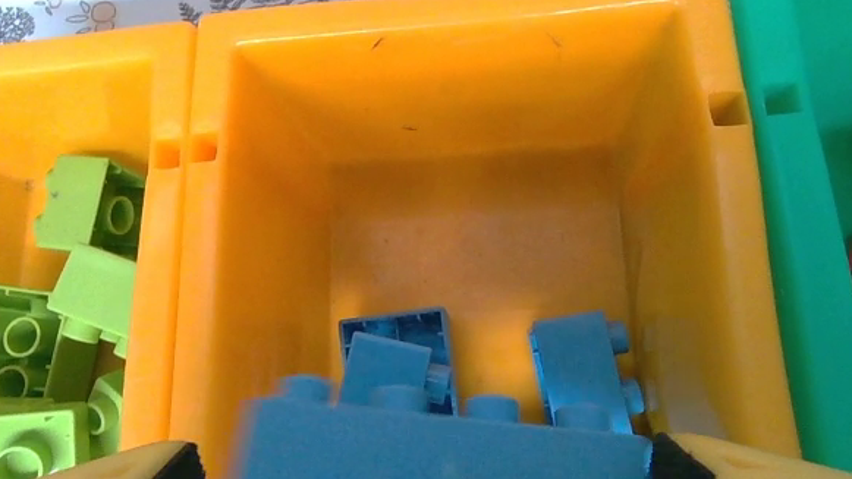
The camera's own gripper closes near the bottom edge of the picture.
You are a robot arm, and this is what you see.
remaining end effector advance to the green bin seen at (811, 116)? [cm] 4.1
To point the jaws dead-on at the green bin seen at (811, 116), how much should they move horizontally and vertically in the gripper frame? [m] right: 0.076, up: 0.048
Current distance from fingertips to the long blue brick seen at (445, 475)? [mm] 4
